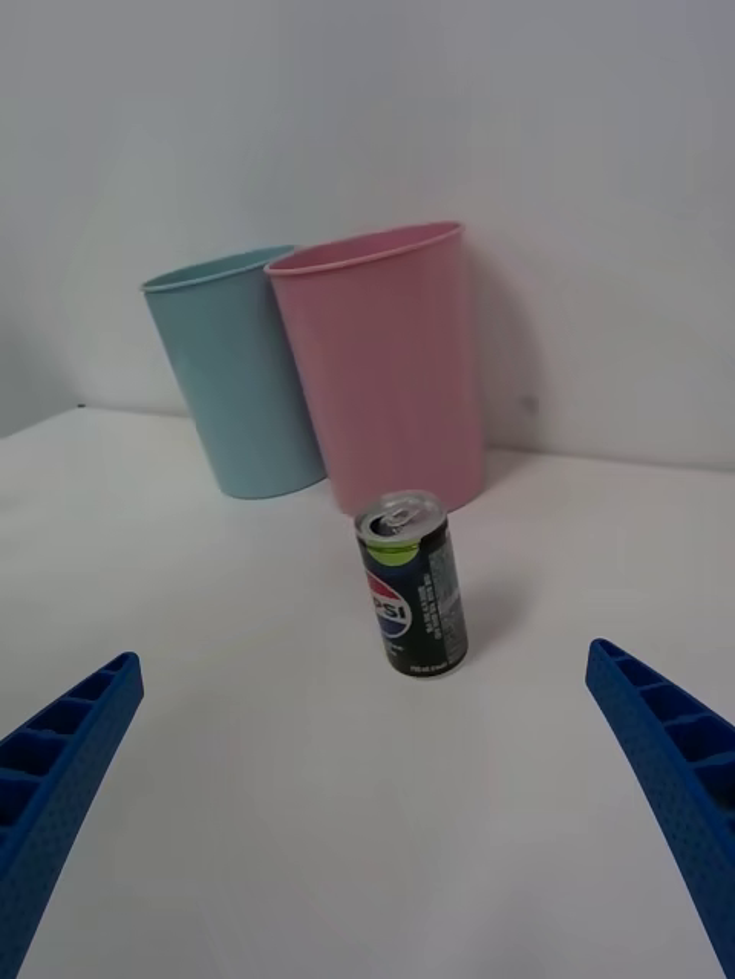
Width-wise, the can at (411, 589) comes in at 0.05 meters.
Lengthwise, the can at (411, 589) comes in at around 0.11 meters.
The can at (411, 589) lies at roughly 0.33 meters from the camera.
